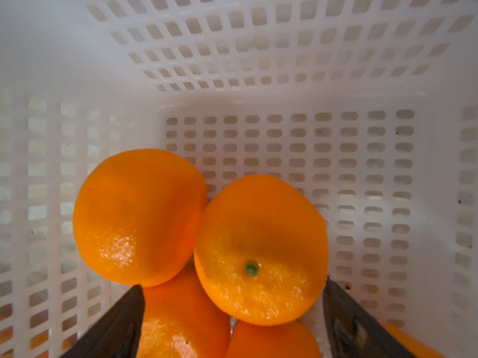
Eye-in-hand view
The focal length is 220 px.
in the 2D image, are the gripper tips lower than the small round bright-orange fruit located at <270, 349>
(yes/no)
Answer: No.
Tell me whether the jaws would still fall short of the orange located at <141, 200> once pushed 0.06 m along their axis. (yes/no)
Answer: No.
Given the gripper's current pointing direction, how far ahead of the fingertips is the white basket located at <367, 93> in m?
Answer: 0.087 m.
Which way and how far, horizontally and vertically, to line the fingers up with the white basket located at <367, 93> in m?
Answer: 0.088 m to the right / 0.070 m up.
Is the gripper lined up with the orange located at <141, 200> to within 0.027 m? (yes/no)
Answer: No.
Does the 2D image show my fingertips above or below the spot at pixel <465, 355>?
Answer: Above.
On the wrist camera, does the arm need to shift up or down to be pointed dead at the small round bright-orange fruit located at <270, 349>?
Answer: Down.
